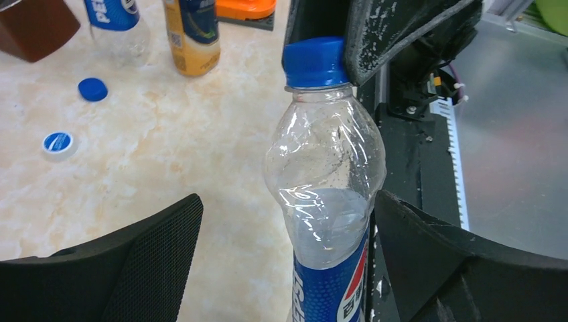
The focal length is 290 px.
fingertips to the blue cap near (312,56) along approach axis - 2.2 cm
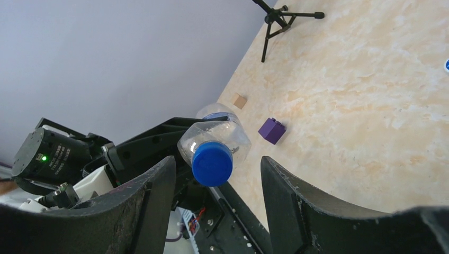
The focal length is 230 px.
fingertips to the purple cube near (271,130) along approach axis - 20.8 cm
